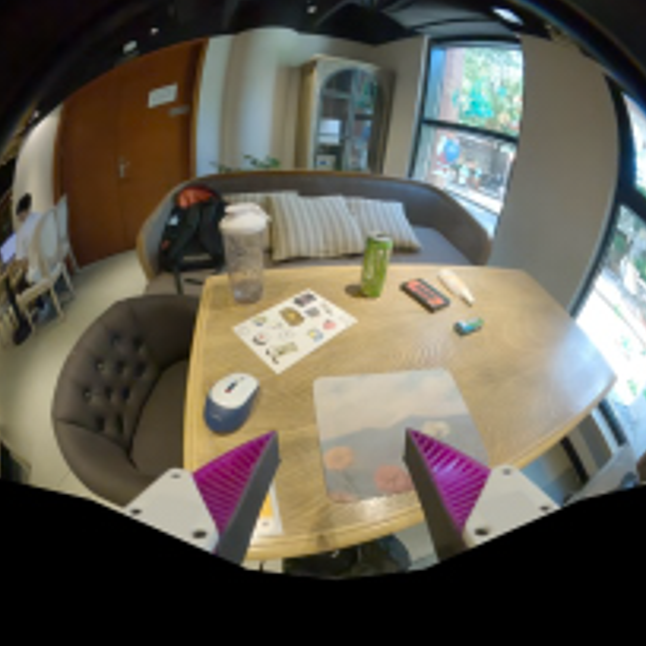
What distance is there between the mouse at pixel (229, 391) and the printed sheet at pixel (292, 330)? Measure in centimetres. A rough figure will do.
Looks like 19 cm.
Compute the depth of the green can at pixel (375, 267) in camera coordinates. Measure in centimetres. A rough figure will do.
Around 61 cm.
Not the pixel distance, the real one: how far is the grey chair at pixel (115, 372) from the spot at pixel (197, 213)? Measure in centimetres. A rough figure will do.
They're about 96 cm apart.
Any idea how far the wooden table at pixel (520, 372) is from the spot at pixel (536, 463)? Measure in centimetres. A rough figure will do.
Estimated: 100 cm.
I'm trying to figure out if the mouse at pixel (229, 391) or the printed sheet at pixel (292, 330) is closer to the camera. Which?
The closer one is the mouse.
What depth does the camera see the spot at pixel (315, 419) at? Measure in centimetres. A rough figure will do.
40 cm from the camera.
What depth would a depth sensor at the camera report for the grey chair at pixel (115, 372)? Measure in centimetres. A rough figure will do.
Maybe 60 cm.
